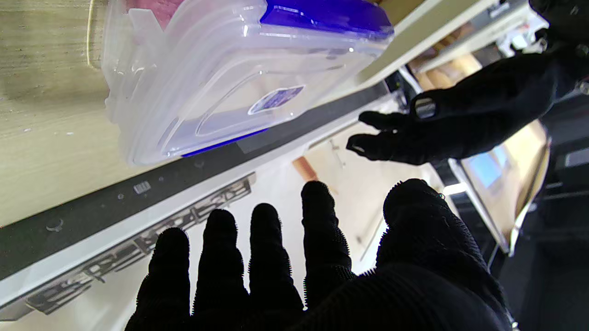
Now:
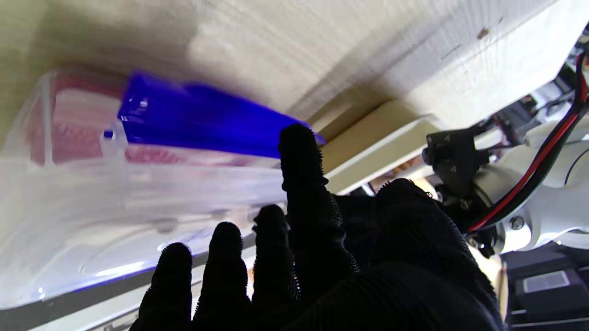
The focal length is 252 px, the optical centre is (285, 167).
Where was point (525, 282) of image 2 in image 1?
[568, 156]
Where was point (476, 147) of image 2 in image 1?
out of view
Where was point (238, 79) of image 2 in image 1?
out of view
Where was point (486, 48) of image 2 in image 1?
out of view
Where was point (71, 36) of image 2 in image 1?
out of view
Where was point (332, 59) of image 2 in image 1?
out of view
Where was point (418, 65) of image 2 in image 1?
out of view
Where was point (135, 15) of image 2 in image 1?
out of view
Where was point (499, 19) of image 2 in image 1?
out of view
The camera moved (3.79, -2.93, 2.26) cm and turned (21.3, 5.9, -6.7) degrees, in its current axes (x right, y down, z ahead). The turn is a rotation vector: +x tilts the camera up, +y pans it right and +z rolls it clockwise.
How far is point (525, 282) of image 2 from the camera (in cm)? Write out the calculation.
In image 1: (568, 156)
Lens distortion: too large to triangulate
Depth: about 357.8 cm
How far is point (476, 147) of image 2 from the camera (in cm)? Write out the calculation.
In image 1: out of view, so can't triangulate
Depth: about 21.6 cm
